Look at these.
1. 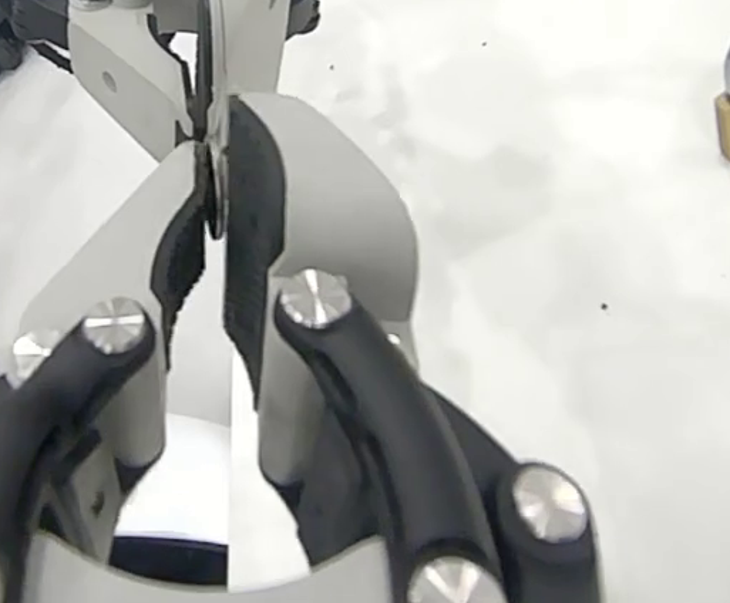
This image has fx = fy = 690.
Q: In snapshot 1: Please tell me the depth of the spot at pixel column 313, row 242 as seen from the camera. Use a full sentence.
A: From the look of it, the spot at pixel column 313, row 242 is 9.1 centimetres from the camera.
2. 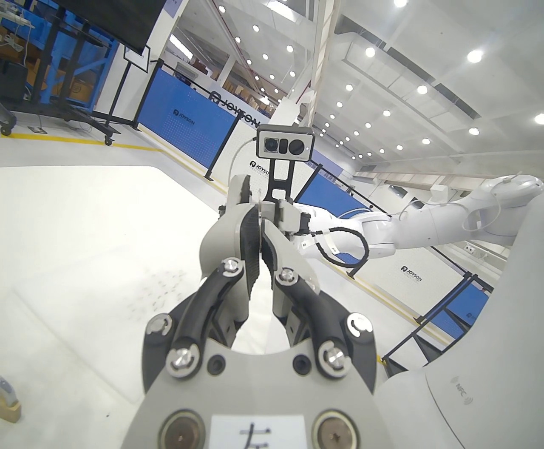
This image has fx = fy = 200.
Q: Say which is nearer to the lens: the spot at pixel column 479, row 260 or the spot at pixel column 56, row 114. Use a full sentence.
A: Between the spot at pixel column 479, row 260 and the spot at pixel column 56, row 114, the one that comes first in depth is the spot at pixel column 56, row 114.
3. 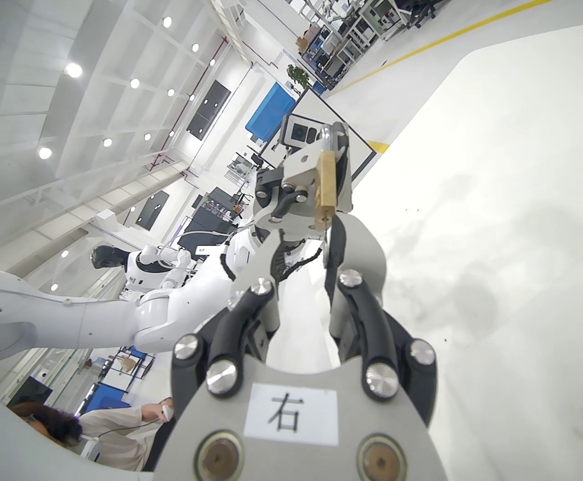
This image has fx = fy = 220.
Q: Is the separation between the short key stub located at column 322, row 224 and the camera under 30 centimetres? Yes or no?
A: yes
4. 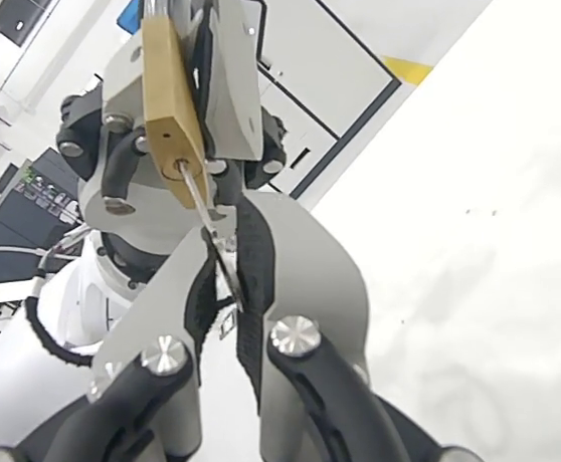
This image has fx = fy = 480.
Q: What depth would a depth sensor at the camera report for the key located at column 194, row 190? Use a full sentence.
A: Along the camera's viewing axis, the key located at column 194, row 190 is 13.3 centimetres out.
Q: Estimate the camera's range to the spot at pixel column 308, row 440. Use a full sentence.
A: From the viewpoint of this photo, the spot at pixel column 308, row 440 is 8.4 centimetres away.
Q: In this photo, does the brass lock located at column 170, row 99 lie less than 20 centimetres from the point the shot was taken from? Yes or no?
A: yes
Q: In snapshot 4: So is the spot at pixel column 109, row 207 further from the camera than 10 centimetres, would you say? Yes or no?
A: yes
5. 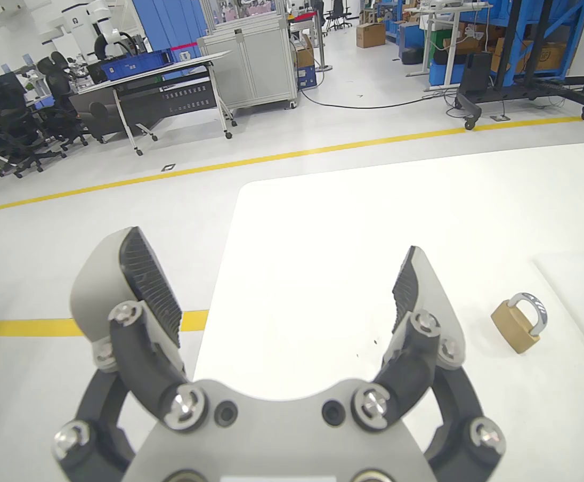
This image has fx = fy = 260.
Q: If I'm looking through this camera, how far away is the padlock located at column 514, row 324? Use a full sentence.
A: Looking through the camera, the padlock located at column 514, row 324 is about 24.3 centimetres away.
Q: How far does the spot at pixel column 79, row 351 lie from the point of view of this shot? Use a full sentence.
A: The spot at pixel column 79, row 351 lies at roughly 109.9 centimetres from the camera.
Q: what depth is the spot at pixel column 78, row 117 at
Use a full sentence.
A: Seen from the camera, the spot at pixel column 78, row 117 lies at a depth of 320.0 centimetres.
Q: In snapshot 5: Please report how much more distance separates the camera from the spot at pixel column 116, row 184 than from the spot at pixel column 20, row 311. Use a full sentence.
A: The depth gap between the spot at pixel column 20, row 311 and the farther spot at pixel column 116, row 184 is 89.1 centimetres.
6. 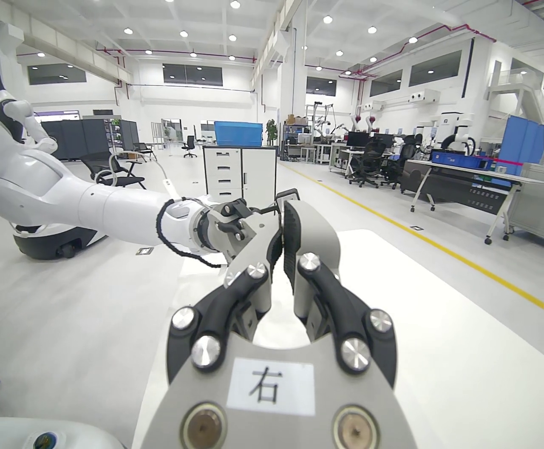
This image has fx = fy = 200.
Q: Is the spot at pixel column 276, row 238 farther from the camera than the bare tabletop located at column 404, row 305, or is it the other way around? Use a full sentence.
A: From the camera's viewpoint, the farther of the spot at pixel column 276, row 238 and the bare tabletop located at column 404, row 305 is the bare tabletop located at column 404, row 305.
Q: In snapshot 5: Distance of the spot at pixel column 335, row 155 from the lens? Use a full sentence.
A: Measured from the camera, the spot at pixel column 335, row 155 is 196.6 centimetres away.
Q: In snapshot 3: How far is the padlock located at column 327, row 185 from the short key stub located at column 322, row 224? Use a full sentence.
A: A straight line from the padlock located at column 327, row 185 to the short key stub located at column 322, row 224 would be 2.7 centimetres long.
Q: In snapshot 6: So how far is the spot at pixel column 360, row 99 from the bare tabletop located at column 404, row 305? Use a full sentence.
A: Measured in 3D, the distance from the spot at pixel column 360, row 99 to the bare tabletop located at column 404, row 305 is 817.7 centimetres.
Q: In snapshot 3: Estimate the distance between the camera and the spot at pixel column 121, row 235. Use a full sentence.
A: Relative to the camera, the spot at pixel column 121, row 235 sits at a depth of 438.0 centimetres.
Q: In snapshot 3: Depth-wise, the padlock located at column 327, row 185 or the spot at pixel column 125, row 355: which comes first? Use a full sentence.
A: Between the padlock located at column 327, row 185 and the spot at pixel column 125, row 355, the one closer to the camera is the padlock located at column 327, row 185.
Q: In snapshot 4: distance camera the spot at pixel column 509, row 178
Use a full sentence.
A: In camera coordinates, the spot at pixel column 509, row 178 has a depth of 36.4 centimetres.
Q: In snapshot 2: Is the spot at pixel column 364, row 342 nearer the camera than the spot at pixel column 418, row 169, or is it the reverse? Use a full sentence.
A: Between the spot at pixel column 364, row 342 and the spot at pixel column 418, row 169, the one more in the foreground is the spot at pixel column 364, row 342.
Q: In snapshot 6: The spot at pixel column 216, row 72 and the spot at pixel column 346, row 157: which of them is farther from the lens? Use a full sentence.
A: Out of the spot at pixel column 216, row 72 and the spot at pixel column 346, row 157, the one further from the camera is the spot at pixel column 216, row 72.
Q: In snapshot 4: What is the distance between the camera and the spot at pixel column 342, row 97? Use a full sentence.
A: The spot at pixel column 342, row 97 is at a depth of 220.8 centimetres.
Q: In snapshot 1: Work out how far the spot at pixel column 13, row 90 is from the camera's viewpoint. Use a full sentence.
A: The spot at pixel column 13, row 90 lies at roughly 204.4 centimetres from the camera.
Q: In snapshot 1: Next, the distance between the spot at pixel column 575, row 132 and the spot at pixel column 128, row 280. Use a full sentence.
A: The actual distance between the spot at pixel column 575, row 132 and the spot at pixel column 128, row 280 is close to 26.5 centimetres.
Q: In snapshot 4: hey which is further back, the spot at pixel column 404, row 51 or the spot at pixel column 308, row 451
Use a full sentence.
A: As for the spot at pixel column 404, row 51 and the spot at pixel column 308, row 451, the farther away is the spot at pixel column 404, row 51.
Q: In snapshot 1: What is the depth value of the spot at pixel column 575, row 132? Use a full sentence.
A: The distance from the camera to the spot at pixel column 575, row 132 is 31.5 centimetres.
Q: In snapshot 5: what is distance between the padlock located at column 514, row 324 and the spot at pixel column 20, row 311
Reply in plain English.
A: Straight-line distance, the padlock located at column 514, row 324 to the spot at pixel column 20, row 311: 214.3 centimetres.
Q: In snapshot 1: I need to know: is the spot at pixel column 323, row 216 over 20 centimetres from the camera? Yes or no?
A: no
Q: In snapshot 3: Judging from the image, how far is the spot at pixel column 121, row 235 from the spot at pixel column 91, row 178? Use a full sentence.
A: The straight-line distance between the spot at pixel column 121, row 235 and the spot at pixel column 91, row 178 is 131.9 centimetres.
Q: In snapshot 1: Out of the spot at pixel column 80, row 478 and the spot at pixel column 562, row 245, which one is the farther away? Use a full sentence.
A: Of the two, the spot at pixel column 80, row 478 and the spot at pixel column 562, row 245, the farther is the spot at pixel column 562, row 245.
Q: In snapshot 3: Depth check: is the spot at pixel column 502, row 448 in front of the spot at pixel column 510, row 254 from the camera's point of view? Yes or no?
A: yes
